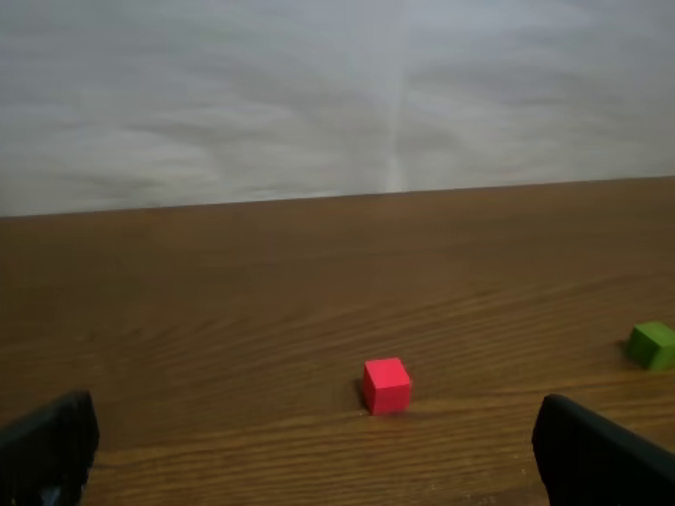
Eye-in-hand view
Prompt: If the robot visits the green cube at (657, 345) first and then the pink-red cube at (387, 384), which way does it travel between them, left or right?
Response: Left

Prompt: After the wrist spins the camera 180 degrees about its viewing axis, where does the green cube at (657, 345) appear, right or left?
Response: Left

